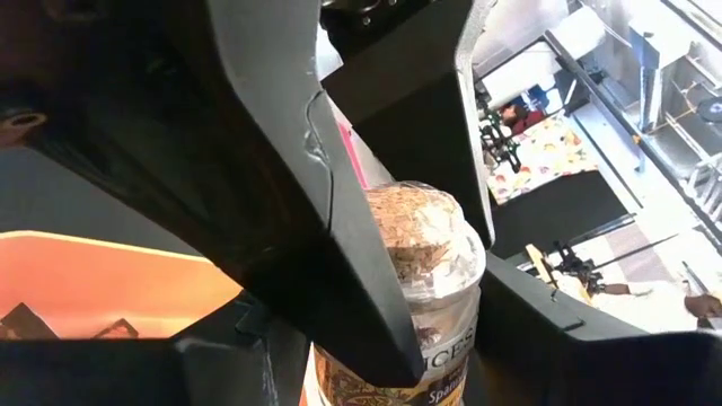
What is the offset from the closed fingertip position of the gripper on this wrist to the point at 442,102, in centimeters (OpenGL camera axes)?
(1.4, 4.8, -0.2)

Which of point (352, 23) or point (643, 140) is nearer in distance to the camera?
point (352, 23)

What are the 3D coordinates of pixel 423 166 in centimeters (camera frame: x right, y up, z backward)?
(2.0, 1.1, -11.9)

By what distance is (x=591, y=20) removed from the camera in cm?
393.7

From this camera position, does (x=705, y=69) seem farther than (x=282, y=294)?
Yes

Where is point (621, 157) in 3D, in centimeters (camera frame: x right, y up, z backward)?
(289.6, 47.2, -405.4)

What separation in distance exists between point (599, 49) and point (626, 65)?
334mm

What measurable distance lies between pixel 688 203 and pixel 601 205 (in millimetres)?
744

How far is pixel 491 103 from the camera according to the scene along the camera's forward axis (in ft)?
13.23

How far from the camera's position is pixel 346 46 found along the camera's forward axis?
0.397 feet

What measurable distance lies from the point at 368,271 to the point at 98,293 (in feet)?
0.82

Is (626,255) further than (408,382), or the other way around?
(626,255)

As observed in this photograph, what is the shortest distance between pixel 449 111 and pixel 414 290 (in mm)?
60

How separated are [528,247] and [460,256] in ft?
9.67

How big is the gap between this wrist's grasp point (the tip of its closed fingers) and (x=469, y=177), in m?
0.03

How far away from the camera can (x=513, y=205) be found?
14.784 ft

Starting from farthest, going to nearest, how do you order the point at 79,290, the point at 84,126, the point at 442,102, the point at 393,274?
the point at 79,290 > the point at 442,102 > the point at 393,274 > the point at 84,126

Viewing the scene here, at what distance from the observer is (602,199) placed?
12.830 feet

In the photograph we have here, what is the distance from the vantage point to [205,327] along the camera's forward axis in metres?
0.06

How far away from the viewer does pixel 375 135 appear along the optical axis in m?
0.12

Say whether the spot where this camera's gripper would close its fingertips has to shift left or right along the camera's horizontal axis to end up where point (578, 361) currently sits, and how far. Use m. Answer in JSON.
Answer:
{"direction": "right", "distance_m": 0.023}

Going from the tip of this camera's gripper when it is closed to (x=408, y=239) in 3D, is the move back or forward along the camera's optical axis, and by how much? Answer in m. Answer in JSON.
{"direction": "back", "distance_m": 0.034}

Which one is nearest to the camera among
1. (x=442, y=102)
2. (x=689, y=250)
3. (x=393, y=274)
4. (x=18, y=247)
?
(x=393, y=274)

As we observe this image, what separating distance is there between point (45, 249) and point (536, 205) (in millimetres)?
4667

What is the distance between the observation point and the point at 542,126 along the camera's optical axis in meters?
4.39

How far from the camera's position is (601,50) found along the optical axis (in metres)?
3.99

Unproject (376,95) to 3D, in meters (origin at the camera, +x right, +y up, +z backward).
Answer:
(0.005, 0.035, -0.122)
